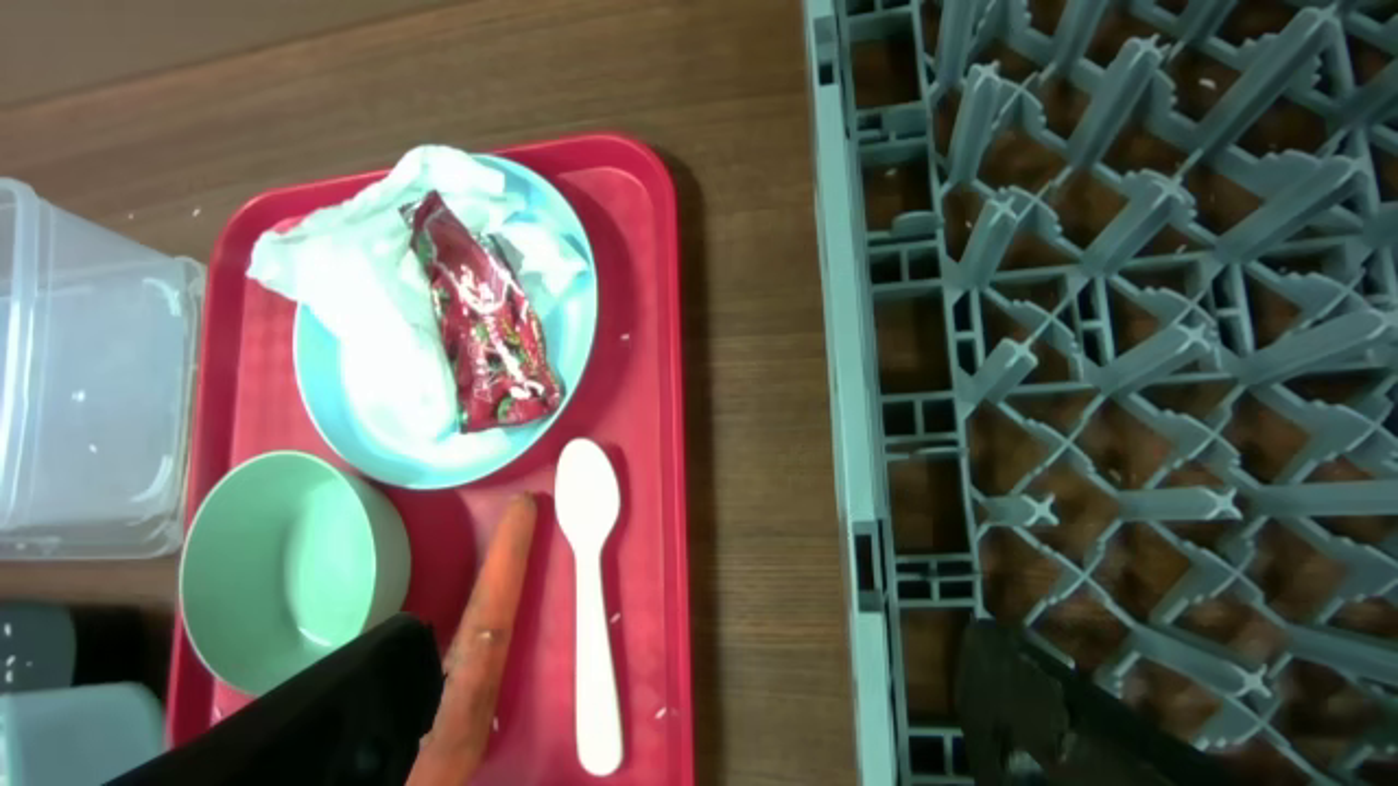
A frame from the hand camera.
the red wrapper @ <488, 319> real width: 5 cm
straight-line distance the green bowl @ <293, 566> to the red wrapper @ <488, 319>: 18 cm
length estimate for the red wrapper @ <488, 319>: 11 cm
